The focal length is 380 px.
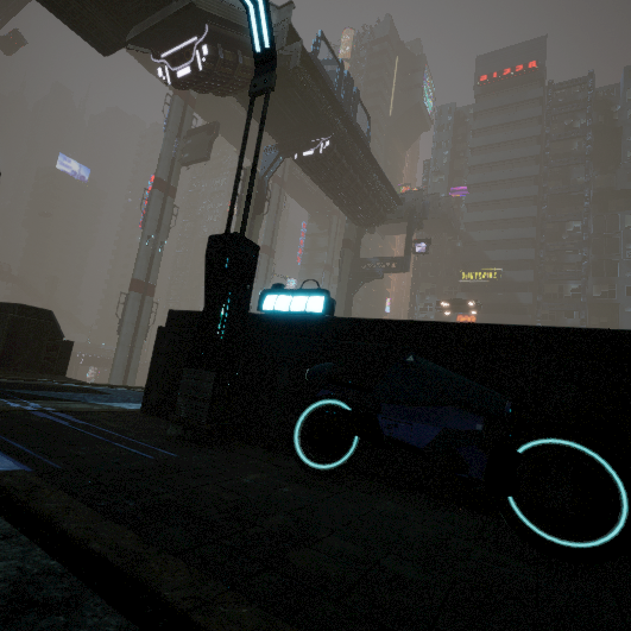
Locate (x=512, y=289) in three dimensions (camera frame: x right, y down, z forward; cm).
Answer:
(2594, -345, 5236)

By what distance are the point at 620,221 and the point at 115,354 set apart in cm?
6009

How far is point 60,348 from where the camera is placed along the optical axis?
11.6 m

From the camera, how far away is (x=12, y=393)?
6605 mm

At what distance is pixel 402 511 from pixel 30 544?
2.91m

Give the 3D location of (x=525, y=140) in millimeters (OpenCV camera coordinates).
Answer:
(29399, -24612, 55859)

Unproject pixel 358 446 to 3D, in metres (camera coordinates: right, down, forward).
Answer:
(0.43, 1.37, 4.02)

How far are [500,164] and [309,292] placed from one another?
6124 centimetres

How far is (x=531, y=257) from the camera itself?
170ft

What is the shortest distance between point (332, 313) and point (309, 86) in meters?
20.7

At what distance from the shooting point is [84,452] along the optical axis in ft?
12.2

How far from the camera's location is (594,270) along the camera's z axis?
50966 mm

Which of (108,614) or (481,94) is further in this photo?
(481,94)

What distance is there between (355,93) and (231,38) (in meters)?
11.8

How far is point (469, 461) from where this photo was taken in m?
3.59

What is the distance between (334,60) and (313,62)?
16.1 feet

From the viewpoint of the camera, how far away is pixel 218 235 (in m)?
5.60

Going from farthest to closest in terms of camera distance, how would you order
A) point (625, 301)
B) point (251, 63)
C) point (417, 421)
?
point (625, 301), point (251, 63), point (417, 421)

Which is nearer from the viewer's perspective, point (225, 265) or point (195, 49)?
point (225, 265)

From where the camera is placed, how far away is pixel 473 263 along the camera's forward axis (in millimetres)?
55501

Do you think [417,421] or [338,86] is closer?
[417,421]

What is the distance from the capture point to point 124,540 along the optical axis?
6.74 feet

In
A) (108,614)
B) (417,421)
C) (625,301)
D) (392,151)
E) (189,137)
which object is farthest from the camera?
(392,151)
